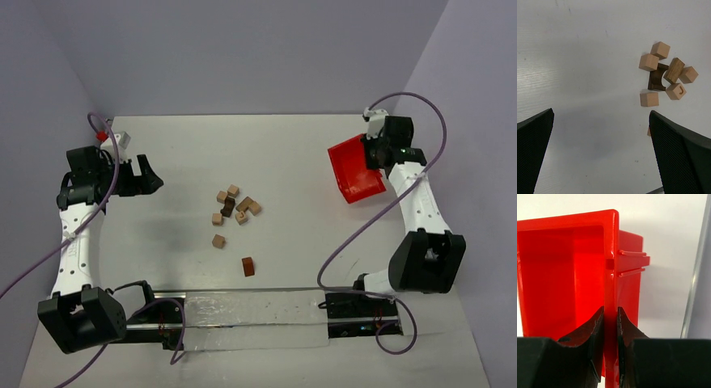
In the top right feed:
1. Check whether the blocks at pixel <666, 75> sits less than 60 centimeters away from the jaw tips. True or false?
true
